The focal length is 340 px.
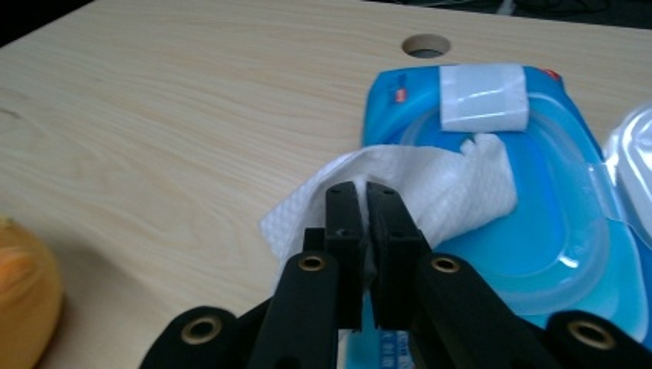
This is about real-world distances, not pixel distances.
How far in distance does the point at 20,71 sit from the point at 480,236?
55.5cm

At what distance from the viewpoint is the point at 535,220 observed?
136 millimetres

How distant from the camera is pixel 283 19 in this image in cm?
41.9

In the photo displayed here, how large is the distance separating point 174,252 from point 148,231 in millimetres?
31

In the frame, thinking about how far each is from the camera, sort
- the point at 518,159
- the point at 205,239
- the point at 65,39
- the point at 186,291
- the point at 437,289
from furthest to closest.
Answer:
the point at 65,39 → the point at 205,239 → the point at 186,291 → the point at 518,159 → the point at 437,289

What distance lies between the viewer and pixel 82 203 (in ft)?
0.854

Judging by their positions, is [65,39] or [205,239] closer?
[205,239]

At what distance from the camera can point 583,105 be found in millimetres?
261

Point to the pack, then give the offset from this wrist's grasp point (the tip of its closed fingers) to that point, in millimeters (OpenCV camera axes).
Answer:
(540, 237), offset (76, 15, 19)

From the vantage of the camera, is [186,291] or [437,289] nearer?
[437,289]

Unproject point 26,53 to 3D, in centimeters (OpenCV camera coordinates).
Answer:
(-40.5, -17.8, 45.1)

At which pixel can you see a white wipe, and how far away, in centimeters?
(448, 180), 13.2 centimeters

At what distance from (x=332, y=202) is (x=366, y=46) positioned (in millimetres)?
307

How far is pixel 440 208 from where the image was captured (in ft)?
0.401

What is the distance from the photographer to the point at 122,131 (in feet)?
1.028

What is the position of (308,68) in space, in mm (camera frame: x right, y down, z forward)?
(-18, -119, 342)

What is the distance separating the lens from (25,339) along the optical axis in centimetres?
16.4

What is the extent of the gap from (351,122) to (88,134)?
0.822ft

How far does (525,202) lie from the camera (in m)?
0.141
